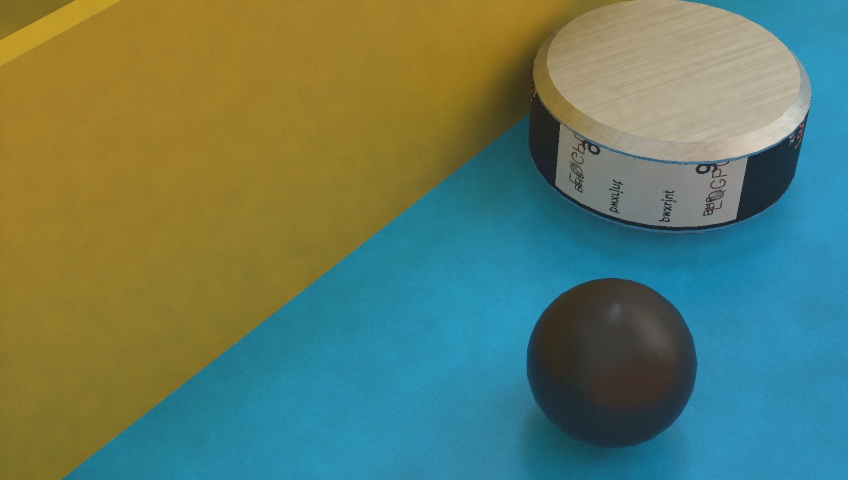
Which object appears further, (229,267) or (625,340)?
(229,267)

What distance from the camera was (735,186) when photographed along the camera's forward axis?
0.42 metres

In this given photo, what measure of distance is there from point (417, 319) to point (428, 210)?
1.89 inches

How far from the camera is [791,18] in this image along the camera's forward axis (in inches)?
20.58

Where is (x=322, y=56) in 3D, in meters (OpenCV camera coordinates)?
(-0.026, -0.048, 0.371)

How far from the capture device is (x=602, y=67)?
1.433 feet

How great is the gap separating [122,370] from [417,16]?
0.13 metres

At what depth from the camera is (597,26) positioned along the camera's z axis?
1.489 feet

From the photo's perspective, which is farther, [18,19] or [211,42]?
[18,19]

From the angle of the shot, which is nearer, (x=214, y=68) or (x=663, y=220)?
(x=214, y=68)

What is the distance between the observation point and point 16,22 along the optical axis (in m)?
0.51

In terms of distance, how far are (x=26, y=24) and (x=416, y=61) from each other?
0.579ft

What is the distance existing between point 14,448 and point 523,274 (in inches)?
6.05

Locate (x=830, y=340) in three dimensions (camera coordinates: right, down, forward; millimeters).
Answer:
(113, 28, 398)

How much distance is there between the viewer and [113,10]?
0.30 metres

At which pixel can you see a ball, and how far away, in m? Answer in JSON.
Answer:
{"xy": [611, 363], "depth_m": 0.340}

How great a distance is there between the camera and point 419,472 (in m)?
0.36

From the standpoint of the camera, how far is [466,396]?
1.252 feet
